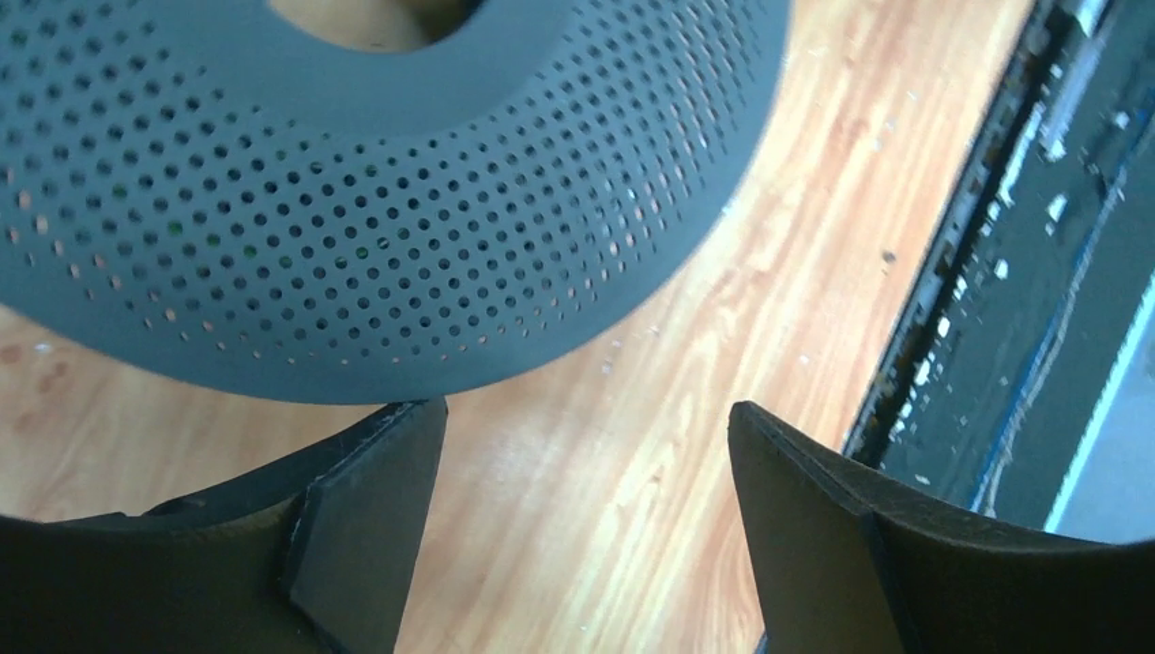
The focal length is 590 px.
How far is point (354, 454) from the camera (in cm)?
9.8
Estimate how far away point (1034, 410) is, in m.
0.289
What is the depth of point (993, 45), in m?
0.253
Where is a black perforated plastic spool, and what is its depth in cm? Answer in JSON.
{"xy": [319, 224], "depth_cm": 11.6}
